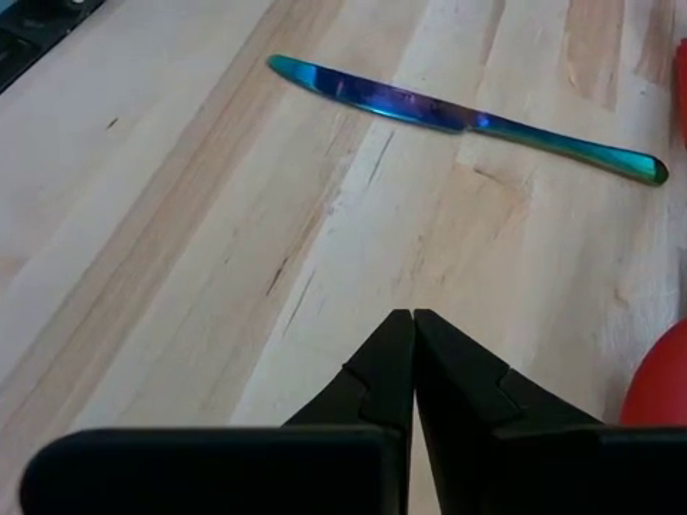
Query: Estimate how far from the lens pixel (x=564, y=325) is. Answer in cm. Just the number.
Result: 20.3
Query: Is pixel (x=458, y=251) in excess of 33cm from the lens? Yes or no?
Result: no
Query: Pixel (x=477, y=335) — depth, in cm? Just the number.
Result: 19.2
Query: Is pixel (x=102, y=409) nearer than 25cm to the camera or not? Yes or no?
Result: yes
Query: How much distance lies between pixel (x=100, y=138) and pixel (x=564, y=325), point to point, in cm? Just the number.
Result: 21.4
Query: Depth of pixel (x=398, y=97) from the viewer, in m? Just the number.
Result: 0.240
